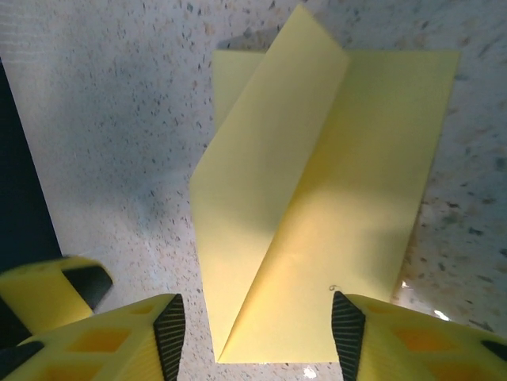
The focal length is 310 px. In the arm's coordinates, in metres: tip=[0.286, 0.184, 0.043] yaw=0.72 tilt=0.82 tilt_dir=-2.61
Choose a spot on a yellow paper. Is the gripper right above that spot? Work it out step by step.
Yellow paper: at (341, 238)
Going straight down, the gripper lands at: (324, 266)
Offset right in the image ≈ 0.006 m
Offset up in the image ≈ 0.013 m
Image right, in the arm's axes = (cos(yaw), sin(yaw)) = (cos(0.72), sin(0.72)) = (0.752, 0.659)
Image up, in the arm's axes = (-sin(yaw), cos(yaw)) = (-0.659, 0.752)
Move = offset right * image right + offset up * image up = 0.006 * (0.752, 0.659) + 0.013 * (-0.659, 0.752) = (-0.004, 0.014) m
Target = tip + move = (0.286, 0.184) + (-0.004, 0.014) = (0.282, 0.198) m
Distance to move = sqrt((-0.004)^2 + 0.014^2) = 0.015 m
Lined up (within 0.02 m)? 0.015 < 0.02, so yes
